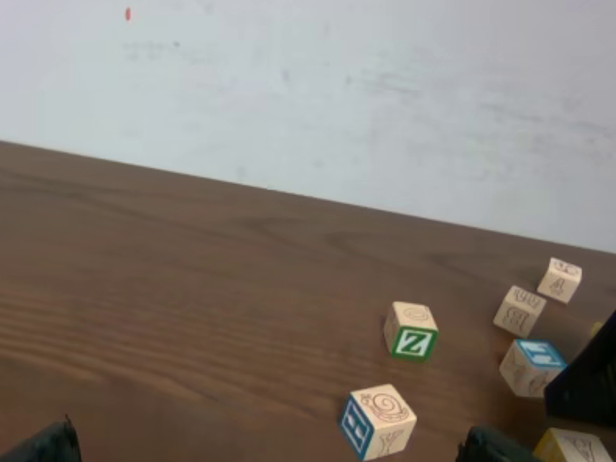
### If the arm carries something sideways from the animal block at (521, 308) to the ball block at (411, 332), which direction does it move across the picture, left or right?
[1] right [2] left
2

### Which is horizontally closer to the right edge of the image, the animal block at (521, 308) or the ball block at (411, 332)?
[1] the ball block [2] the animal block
2

